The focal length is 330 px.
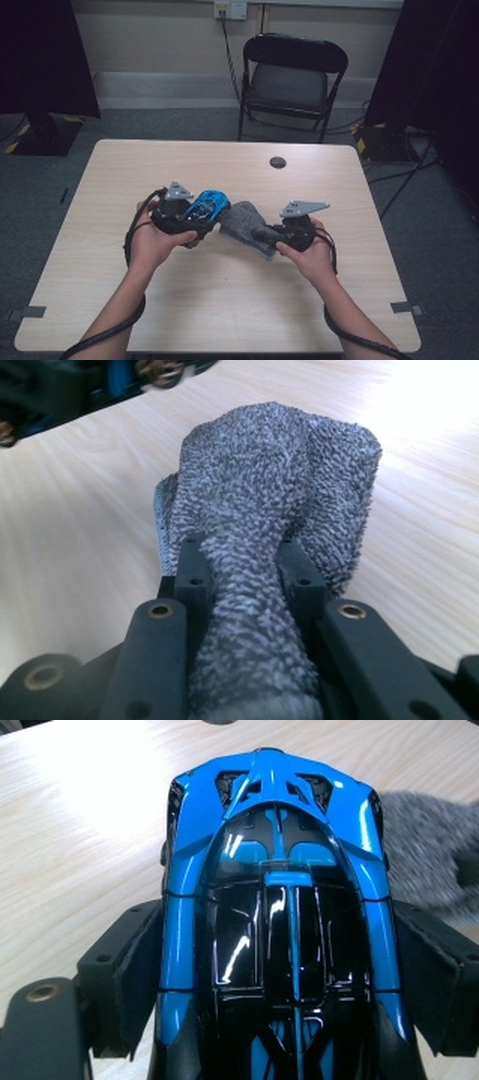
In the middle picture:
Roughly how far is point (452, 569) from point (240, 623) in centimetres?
15.9

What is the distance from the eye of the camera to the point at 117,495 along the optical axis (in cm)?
25.4

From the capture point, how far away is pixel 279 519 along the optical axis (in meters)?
0.09

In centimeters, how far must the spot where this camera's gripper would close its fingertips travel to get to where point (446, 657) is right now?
11.3

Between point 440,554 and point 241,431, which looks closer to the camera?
point 241,431

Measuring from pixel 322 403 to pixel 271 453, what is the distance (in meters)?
0.24

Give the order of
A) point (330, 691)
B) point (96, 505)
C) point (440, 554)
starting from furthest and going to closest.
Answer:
point (96, 505), point (440, 554), point (330, 691)

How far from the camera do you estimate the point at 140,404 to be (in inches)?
13.83

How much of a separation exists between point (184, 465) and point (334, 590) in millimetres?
69

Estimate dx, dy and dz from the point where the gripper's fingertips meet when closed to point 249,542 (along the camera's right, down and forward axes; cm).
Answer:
(0.5, -0.6, -2.7)

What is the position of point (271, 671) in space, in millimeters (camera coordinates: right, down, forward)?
(6, 24, 61)

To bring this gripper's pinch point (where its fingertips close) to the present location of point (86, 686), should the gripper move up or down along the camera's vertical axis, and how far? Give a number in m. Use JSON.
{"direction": "down", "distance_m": 0.019}

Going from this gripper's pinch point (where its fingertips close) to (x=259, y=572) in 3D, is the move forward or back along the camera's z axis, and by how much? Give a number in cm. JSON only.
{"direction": "back", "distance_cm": 3.3}

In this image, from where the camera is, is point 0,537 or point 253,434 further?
point 0,537

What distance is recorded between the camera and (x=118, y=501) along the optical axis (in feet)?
0.82

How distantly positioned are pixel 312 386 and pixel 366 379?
5.0 cm

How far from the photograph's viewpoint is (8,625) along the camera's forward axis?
187mm

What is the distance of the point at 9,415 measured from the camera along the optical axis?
137 mm

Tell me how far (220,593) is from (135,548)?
0.15m

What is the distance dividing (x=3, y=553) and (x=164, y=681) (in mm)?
244

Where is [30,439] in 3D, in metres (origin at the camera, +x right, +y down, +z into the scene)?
(-0.230, -0.112, 0.336)

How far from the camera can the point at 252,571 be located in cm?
7.9

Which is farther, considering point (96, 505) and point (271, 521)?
point (96, 505)

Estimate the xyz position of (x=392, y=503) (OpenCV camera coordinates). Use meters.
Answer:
(0.097, -0.023, 0.217)

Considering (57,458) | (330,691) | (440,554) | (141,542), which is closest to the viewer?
(330,691)

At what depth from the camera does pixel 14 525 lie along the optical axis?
24.5cm

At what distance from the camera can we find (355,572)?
187 mm
